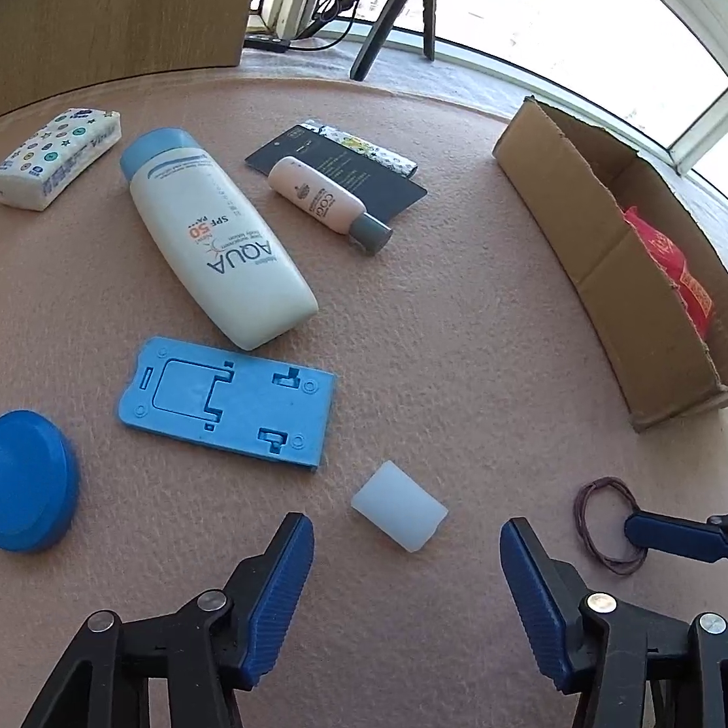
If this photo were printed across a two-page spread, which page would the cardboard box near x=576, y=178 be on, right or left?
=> right
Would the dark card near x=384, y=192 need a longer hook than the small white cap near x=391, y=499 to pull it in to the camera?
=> yes
